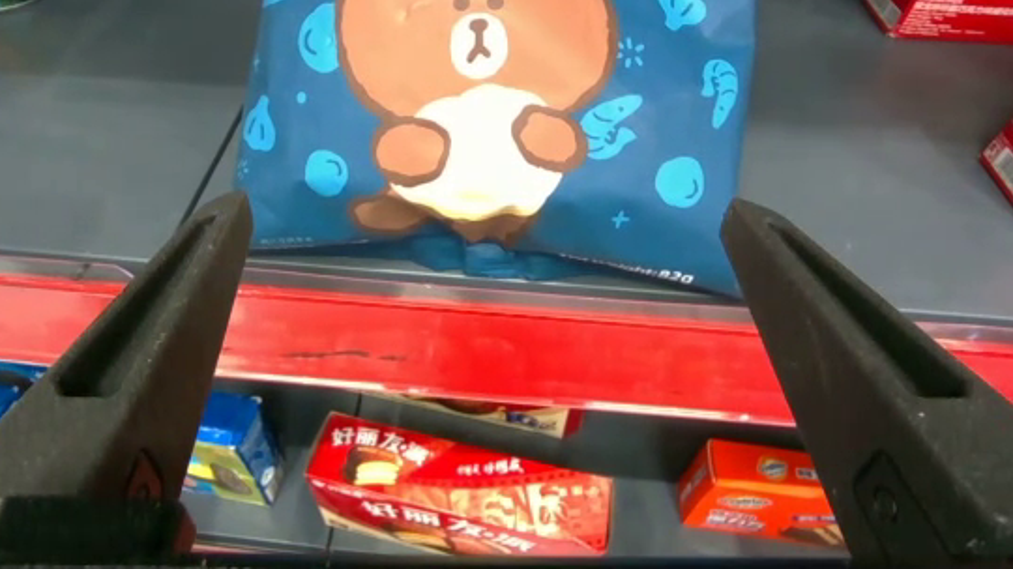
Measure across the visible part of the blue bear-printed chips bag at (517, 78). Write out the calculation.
Actual size ≈ 16.3 cm
Edges: (258, 59), (745, 95)
Size in the image = √((745 − 258)² + (95 − 59)²) = 488 px
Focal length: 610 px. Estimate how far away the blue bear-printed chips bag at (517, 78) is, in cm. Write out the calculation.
Depth = focal length × actual size ÷ size in the image = 610 × 16.3 ÷ 488 = 20.4 cm
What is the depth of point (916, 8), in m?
0.340
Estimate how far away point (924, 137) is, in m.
0.292
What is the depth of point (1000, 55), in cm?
33.4
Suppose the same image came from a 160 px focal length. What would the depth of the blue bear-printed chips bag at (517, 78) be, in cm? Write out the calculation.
Depth = focal length × actual size ÷ size in the image = 160 × 16.3 ÷ 488 = 5.3 cm
